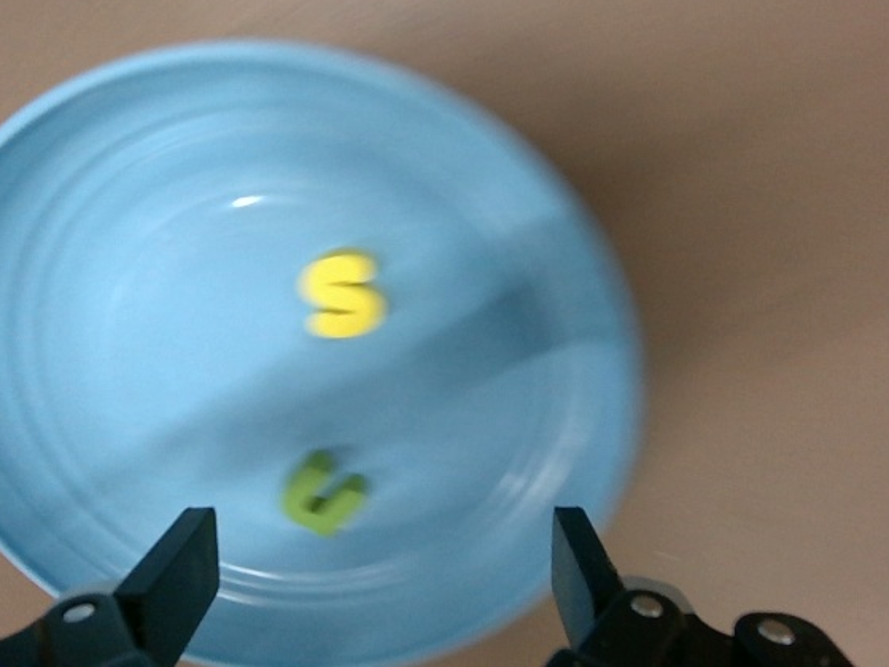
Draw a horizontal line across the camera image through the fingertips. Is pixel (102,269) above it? Yes.
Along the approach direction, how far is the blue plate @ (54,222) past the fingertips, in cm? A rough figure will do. About 1 cm.
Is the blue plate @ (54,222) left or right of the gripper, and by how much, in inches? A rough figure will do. 4 in left.
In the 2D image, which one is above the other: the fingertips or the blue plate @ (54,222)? The blue plate @ (54,222).
